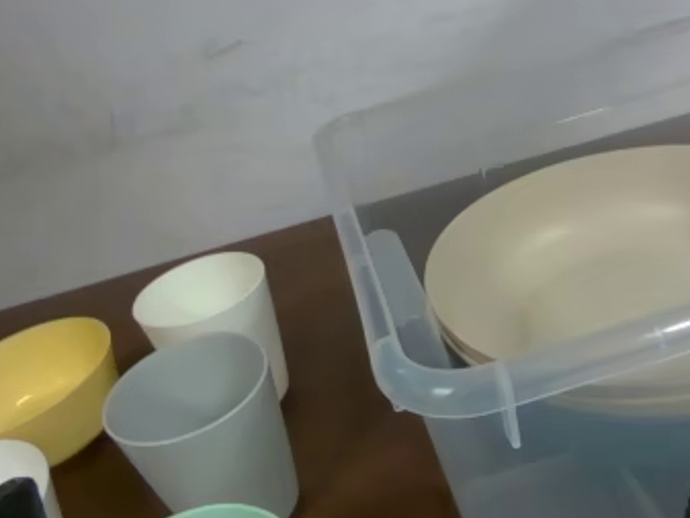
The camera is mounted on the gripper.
The estimated depth of the surface at 516,508 from the camera is 0.212 m.
From the lens, the surface at 130,52 is about 0.560 m away.
Out of the surface at 387,177 and the surface at 349,306, the one further from the camera is the surface at 349,306.
Measured from the camera, the closer of the surface at 398,222 and the surface at 619,349 is the surface at 619,349.
The real-world distance between the surface at 387,177 and the surface at 662,254 is approximately 0.167 m.
In camera coordinates, the surface at 662,254 has a depth of 0.374 m.
Straight-line distance, the surface at 398,222 to the surface at 619,349: 0.261 m.
